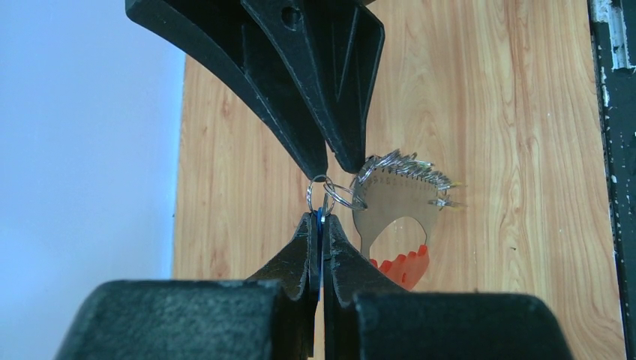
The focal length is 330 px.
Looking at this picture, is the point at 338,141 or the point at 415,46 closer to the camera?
the point at 338,141

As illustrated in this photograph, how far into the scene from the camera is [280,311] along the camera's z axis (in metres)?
0.036

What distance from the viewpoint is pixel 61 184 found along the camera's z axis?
54.9 cm

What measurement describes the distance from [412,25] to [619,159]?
27.7 cm

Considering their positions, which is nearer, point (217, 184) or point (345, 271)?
point (345, 271)

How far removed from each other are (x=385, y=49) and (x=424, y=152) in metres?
0.161

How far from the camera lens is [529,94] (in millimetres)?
343

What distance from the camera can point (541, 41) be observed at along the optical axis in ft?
1.123

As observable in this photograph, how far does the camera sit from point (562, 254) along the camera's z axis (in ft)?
1.025

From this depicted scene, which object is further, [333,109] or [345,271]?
[333,109]

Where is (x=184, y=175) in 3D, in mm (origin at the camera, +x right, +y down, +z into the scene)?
(-294, -17, 685)

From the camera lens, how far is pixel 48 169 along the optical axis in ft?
1.760

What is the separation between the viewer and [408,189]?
0.190m

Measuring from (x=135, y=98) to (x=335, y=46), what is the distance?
650mm

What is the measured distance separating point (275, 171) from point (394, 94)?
0.743 feet

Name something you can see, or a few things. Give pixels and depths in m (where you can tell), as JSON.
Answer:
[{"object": "keyring", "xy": [397, 196]}, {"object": "red clip", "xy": [399, 267]}, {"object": "key", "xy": [321, 226], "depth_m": 0.130}]

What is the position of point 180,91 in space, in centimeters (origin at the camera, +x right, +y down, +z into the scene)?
(-32.6, -20.7, 73.2)

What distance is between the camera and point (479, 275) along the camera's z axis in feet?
1.153
